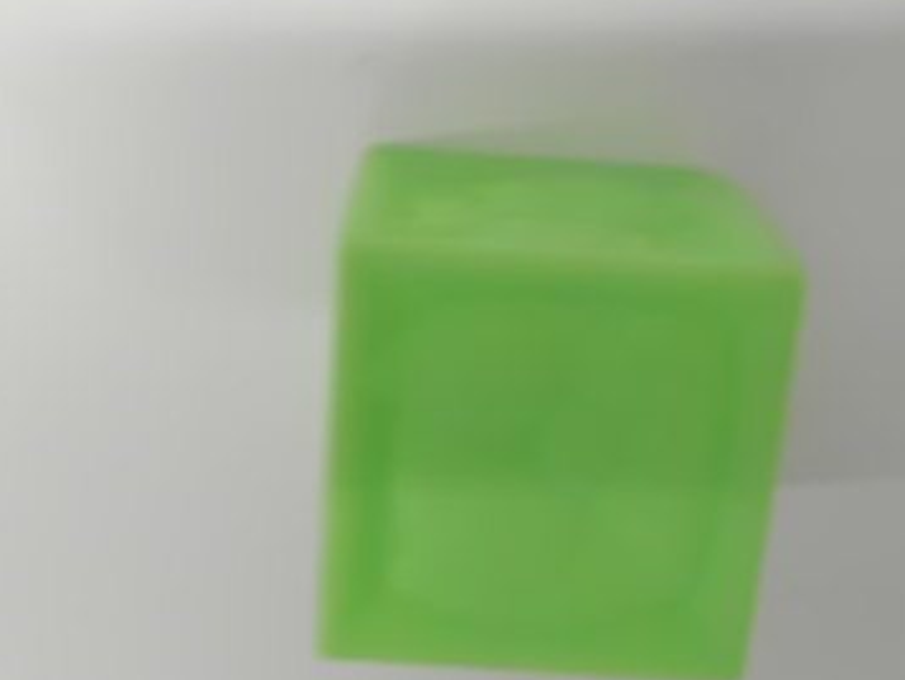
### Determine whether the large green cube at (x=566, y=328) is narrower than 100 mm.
yes

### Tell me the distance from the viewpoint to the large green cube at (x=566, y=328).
15.2 cm

